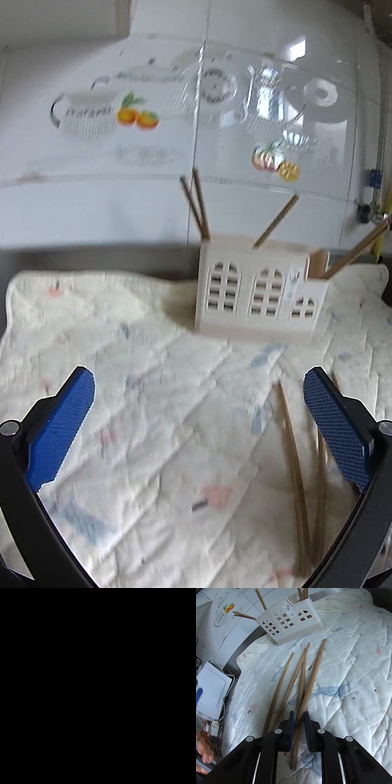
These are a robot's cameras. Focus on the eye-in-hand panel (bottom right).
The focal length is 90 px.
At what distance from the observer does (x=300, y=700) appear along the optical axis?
0.140 meters

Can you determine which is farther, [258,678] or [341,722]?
[258,678]

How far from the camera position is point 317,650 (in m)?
0.186

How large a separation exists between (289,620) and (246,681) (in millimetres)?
268

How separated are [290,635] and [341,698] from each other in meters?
0.265

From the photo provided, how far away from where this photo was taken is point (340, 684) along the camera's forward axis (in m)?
0.118

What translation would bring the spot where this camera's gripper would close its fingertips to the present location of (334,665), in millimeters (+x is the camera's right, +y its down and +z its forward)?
(60, -76, 12)

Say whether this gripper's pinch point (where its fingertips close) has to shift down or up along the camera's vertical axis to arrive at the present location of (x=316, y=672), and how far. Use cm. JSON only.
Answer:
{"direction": "up", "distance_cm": 6.5}

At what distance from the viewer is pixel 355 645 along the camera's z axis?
134 millimetres

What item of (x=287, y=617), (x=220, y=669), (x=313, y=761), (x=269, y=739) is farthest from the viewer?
(x=220, y=669)

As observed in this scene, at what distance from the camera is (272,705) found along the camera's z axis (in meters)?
0.172

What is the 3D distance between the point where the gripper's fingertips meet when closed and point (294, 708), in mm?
19

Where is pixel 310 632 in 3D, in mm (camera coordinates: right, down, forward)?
(50, -169, 252)

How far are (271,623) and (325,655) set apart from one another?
0.221 meters

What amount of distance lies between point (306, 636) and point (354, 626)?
0.146 metres

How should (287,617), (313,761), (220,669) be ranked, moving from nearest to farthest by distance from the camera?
(313,761)
(287,617)
(220,669)

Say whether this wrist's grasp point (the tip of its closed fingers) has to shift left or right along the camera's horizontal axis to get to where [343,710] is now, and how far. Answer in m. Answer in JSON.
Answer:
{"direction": "right", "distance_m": 0.053}

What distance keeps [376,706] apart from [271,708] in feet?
0.556

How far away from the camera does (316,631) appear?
0.241 m

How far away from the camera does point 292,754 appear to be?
100mm

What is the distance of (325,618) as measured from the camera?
0.269 metres

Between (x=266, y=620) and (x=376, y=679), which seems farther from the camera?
(x=266, y=620)

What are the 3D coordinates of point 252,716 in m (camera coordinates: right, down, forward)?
(-0.100, 0.070, 0.197)

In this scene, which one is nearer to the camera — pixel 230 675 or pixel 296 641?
pixel 296 641

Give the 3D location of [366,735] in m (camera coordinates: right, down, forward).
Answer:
(0.077, 0.052, 0.066)

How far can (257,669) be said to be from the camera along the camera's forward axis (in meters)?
0.329

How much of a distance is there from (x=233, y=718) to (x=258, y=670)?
19.2cm
